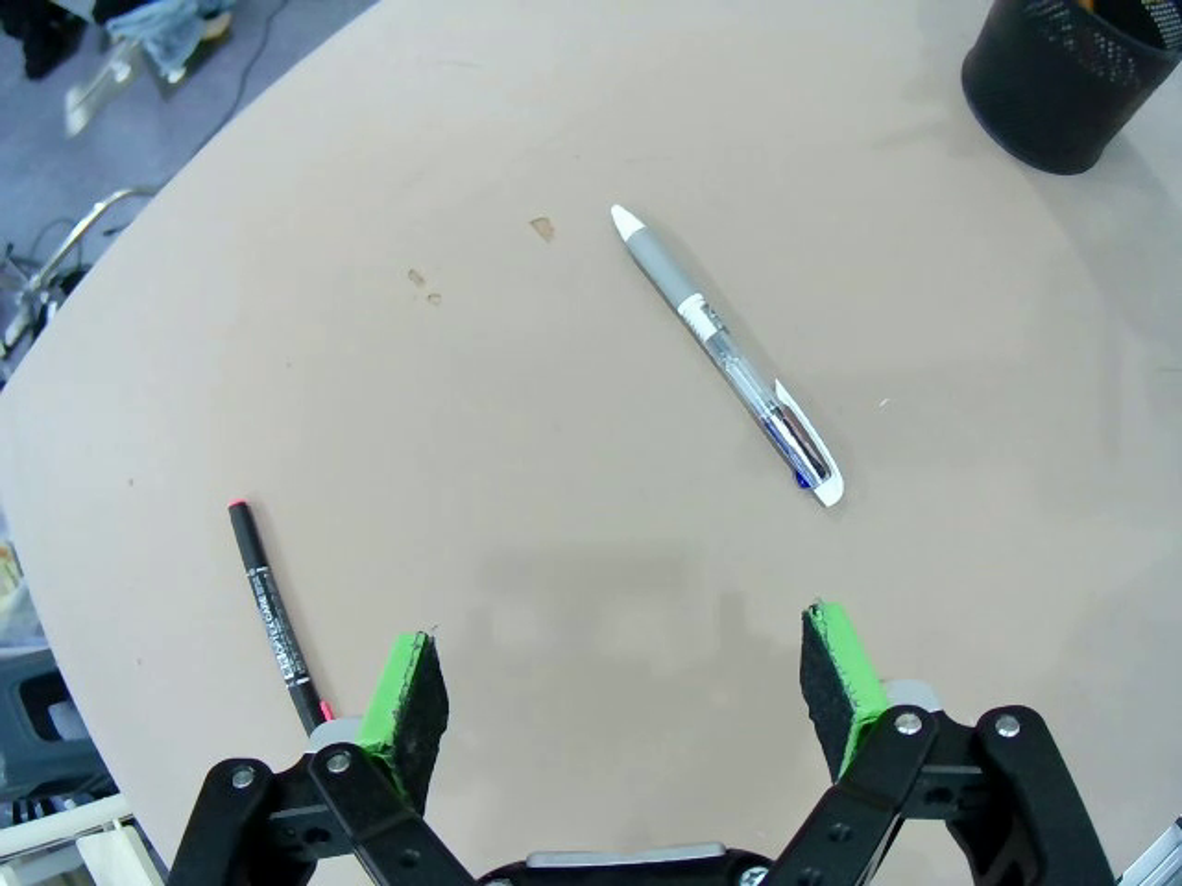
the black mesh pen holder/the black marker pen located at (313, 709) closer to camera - The black mesh pen holder
